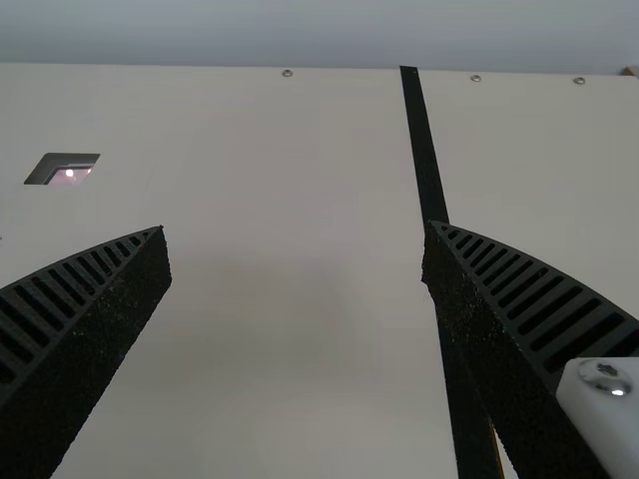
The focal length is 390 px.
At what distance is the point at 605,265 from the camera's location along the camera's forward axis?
13.19 inches

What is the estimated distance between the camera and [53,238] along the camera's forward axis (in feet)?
1.17

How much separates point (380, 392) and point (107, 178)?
343 mm

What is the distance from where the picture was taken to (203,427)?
0.26 meters

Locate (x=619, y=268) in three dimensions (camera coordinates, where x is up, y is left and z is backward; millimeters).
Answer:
(-26, -257, -333)

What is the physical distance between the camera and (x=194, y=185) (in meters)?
0.40

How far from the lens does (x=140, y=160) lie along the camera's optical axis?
0.42 metres

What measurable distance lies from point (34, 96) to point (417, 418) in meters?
0.59

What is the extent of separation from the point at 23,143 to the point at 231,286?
329 millimetres

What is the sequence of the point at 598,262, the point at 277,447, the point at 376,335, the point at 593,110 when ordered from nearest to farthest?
the point at 277,447, the point at 376,335, the point at 598,262, the point at 593,110

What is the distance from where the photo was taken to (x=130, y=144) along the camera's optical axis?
0.44 m

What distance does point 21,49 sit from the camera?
1.943 ft

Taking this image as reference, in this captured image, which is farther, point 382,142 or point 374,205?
point 382,142

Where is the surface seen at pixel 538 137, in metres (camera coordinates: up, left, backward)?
(0.117, -0.250, -0.445)

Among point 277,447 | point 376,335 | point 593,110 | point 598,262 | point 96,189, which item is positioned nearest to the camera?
point 277,447

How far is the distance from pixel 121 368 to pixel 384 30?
52.2cm

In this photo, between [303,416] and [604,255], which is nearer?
[303,416]

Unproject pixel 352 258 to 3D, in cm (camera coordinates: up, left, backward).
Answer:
(-1.7, -2.8, -34.0)

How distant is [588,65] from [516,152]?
0.876 feet

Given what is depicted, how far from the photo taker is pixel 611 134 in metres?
0.45

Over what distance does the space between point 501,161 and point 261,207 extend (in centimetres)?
26.0

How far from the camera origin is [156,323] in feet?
0.99
